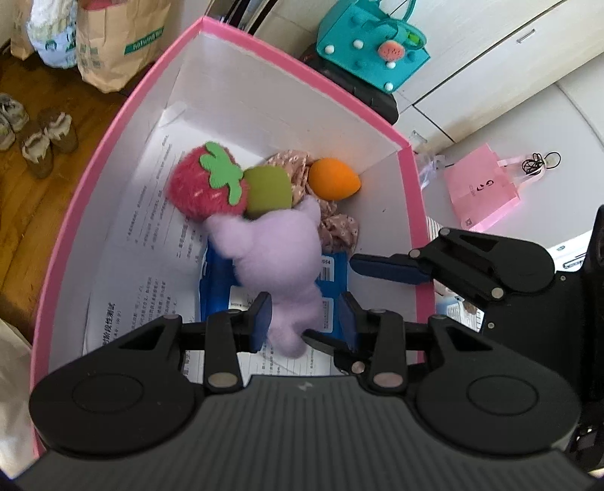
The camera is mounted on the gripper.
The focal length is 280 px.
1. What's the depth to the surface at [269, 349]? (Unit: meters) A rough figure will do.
~0.21 meters
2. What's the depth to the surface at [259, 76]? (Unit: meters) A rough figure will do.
~0.19 meters
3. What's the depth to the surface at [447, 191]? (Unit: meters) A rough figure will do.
~1.14 meters
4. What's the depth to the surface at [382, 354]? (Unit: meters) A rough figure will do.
~0.07 meters
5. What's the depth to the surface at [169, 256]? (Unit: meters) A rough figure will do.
~0.19 meters
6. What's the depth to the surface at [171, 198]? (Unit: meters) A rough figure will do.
~0.19 meters
